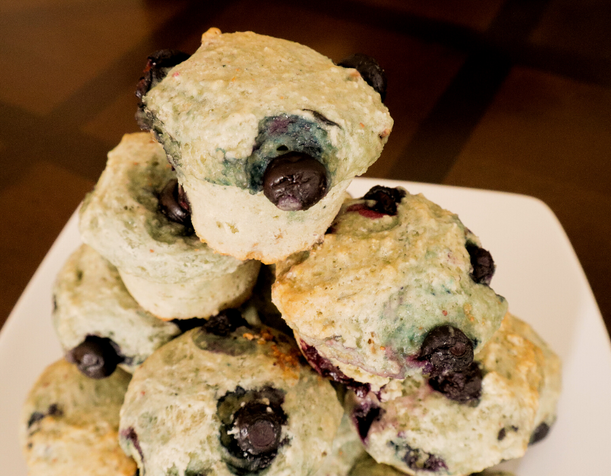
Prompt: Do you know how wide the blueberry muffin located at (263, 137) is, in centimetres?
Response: 4cm

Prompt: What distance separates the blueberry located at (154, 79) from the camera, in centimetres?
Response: 16cm

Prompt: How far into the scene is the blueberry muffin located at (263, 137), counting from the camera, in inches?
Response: 6in

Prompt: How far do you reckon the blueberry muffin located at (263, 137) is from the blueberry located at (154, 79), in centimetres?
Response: 3cm

